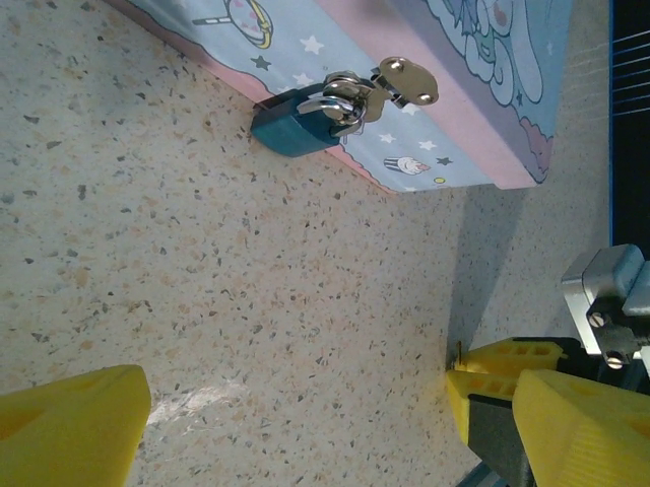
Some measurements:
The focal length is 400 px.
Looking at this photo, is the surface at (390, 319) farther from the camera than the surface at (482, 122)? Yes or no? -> yes
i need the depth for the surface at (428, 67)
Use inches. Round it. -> 4
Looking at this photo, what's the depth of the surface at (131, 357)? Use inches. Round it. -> 5
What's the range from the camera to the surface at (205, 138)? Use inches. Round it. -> 5
